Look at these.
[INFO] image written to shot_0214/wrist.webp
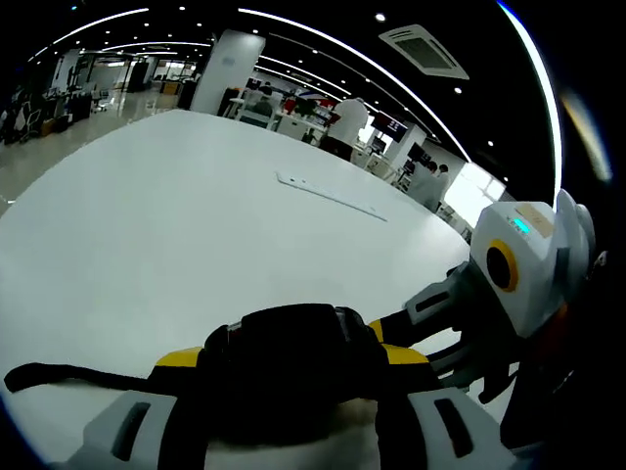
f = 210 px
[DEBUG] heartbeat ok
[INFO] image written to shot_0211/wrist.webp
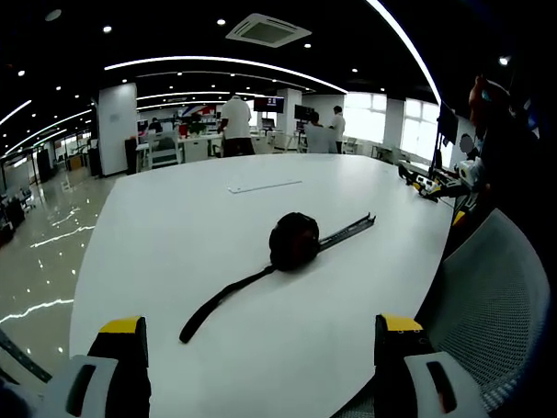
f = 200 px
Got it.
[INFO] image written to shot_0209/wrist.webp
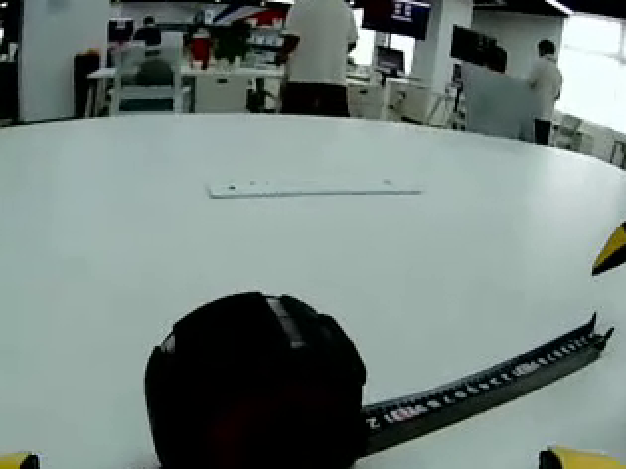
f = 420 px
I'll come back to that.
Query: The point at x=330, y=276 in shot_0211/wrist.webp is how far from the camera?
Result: 11.6 inches
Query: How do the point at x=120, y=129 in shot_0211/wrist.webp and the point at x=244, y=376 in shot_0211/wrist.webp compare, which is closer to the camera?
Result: the point at x=244, y=376 in shot_0211/wrist.webp
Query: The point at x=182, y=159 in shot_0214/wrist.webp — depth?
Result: 11.0 inches
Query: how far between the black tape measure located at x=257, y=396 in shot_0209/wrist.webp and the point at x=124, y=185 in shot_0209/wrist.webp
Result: 16.2 inches
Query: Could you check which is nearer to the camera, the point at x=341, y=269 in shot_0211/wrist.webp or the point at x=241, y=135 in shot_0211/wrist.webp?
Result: the point at x=341, y=269 in shot_0211/wrist.webp
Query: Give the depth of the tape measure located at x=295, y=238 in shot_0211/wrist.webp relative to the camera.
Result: 11.3 inches
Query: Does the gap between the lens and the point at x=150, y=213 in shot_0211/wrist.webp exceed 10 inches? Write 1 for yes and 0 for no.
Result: 1
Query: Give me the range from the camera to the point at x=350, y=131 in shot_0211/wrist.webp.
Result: 250.0 inches
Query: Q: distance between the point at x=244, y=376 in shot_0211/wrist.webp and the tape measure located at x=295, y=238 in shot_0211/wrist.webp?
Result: 8.0 inches
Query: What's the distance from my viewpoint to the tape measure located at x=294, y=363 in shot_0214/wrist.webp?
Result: 2.6 inches
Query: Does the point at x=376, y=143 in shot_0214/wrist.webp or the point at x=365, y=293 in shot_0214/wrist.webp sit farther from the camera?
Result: the point at x=376, y=143 in shot_0214/wrist.webp
